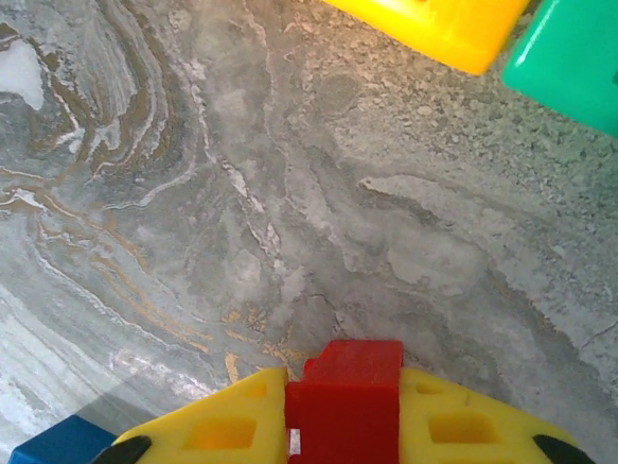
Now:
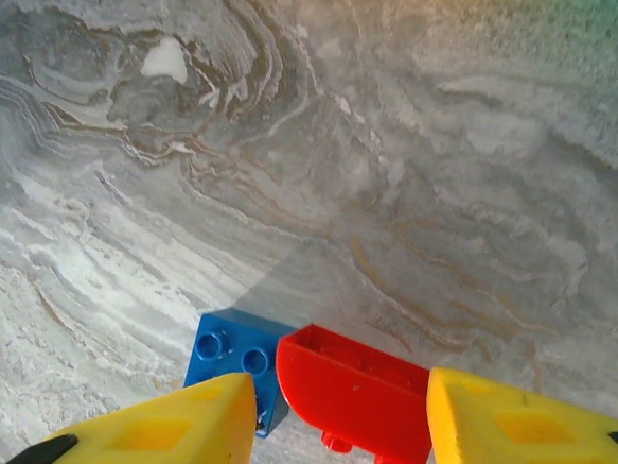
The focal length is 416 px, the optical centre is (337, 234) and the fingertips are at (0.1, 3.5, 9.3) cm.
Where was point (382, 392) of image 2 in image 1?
out of view
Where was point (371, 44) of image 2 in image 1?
[284, 106]
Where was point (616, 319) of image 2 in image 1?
out of view
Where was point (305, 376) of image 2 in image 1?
out of view
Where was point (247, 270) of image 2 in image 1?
[98, 372]
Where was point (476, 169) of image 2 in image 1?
[392, 299]
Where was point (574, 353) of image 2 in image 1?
out of view
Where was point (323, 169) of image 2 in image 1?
[204, 263]
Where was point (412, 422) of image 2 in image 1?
out of view
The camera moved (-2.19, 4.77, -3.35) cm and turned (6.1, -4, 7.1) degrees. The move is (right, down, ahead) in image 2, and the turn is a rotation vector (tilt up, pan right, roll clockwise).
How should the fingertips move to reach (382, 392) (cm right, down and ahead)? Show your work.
In image 1: out of view, so can't triangulate
Estimated depth: about 10.4 cm
Right of the camera = (x - centre x) * depth / focal length = (382 - 337) * 10.4 / 416 = 1.1 cm
Down from the camera = (y - centre y) * depth / focal length = (392 - 234) * 10.4 / 416 = 4.0 cm
From the fingertips = (right, down, depth) - fingertips = (1.1, 4.0, 10.4) - (0.1, 3.5, 9.3) = (1.0, 0.5, 1.1) cm
Between the fingers? maybe
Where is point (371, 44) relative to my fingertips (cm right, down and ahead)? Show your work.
In image 1: (284, 106)
Lens distortion: small
With the camera's turn undone = (284, 106) rotated by (-6.1, 4, -7.1) degrees = (302, 159)
Disparity in y = 159 - 44 = 115 px
Pixels from centre = 159 - 234 = -75 px
Depth = (focal length * move down - pixels from centre * move ahead) / disparity = (416 * 4.77 - (-75) * (-3.35)) / 115 = (1984.32 - 251.25) / 115 = 1733.07 / 115 = 15.1 cm
Right of the camera = (x - centre x) * depth / focal length = (371 - 337) * 15.1 / 416 = 1.2 cm
Down from the camera = (y - centre y) * depth / focal length = (44 - 234) * 15.1 / 416 = -6.9 cm
From the fingertips = (right, down, depth) - fingertips = (1.2, -6.9, 15.1) - (0.1, 3.5, 9.3) = (1.1, -10.4, 5.8) cm
Between the fingers? no
